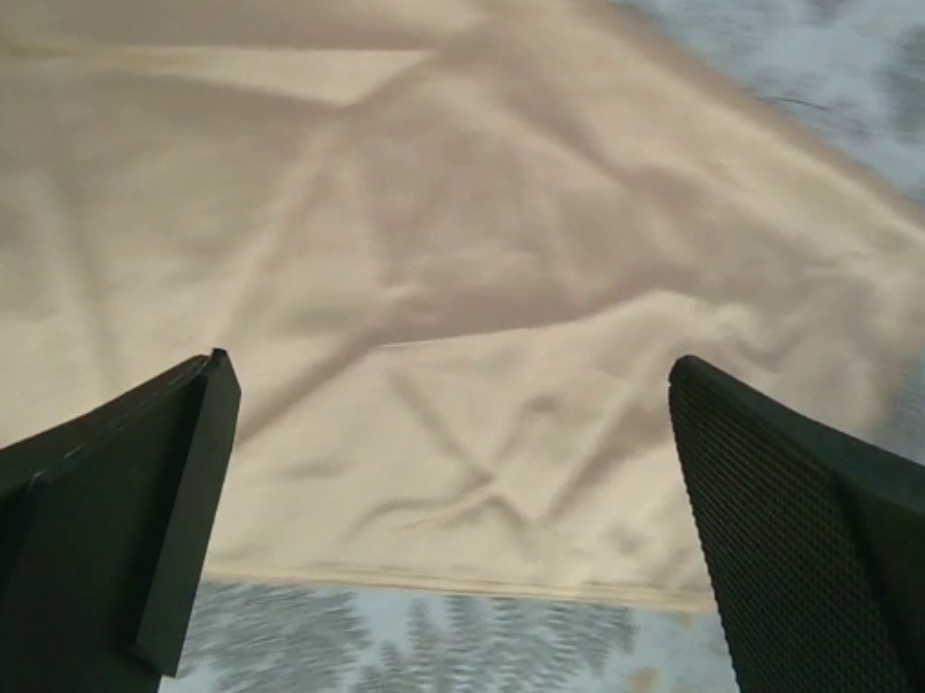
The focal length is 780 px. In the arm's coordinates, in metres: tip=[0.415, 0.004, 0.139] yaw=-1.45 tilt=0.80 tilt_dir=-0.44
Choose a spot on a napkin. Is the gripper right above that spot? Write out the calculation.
Napkin: at (378, 240)
Spot straight below the gripper: (268, 251)
Offset right in the picture: about 0.039 m
Offset up in the picture: about 0.000 m
Picture right, in the arm's axes = (cos(yaw), sin(yaw)) = (cos(-1.45), sin(-1.45)) = (0.121, -0.993)
Picture up, in the arm's axes = (-sin(yaw), cos(yaw)) = (0.993, 0.121)
Move = offset right * picture right + offset up * picture up = 0.039 * (0.121, -0.993) + 0.000 * (0.993, 0.121) = (0.005, -0.039) m
Target = tip + move = (0.415, 0.004) + (0.005, -0.039) = (0.420, -0.035) m
Length of the move = sqrt(0.005^2 + (-0.039)^2) = 0.039 m
Lined up (within 0.02 m)? 0.039 >= 0.02, so no
